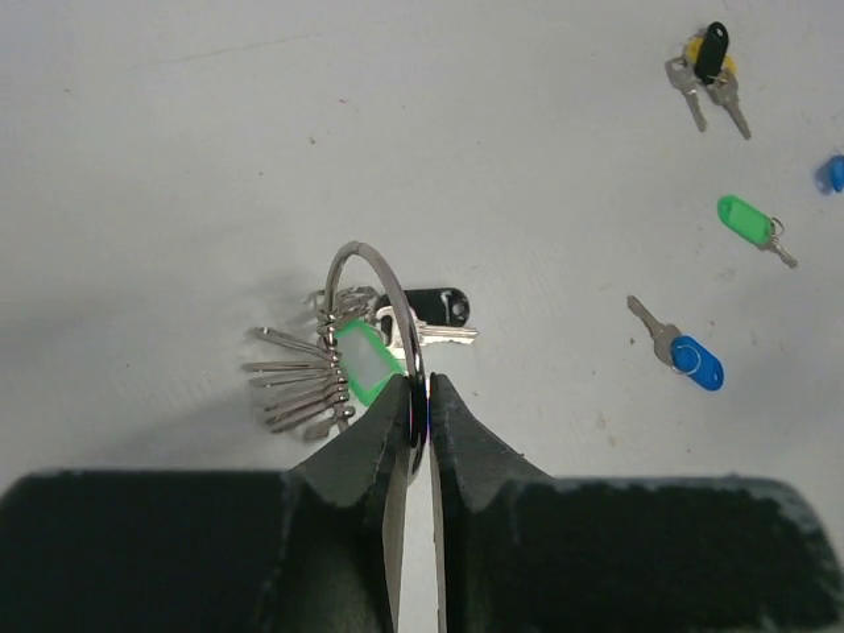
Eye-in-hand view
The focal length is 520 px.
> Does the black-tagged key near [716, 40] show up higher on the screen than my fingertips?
yes
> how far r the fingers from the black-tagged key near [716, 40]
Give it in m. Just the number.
0.363
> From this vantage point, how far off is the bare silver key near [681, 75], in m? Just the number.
0.350
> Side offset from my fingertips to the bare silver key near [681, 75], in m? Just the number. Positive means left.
-0.173
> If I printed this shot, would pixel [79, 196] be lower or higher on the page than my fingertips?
higher
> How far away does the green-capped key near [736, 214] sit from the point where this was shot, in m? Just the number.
0.353
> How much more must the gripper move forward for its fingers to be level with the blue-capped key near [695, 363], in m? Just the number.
0.103
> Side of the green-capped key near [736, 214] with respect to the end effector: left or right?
right
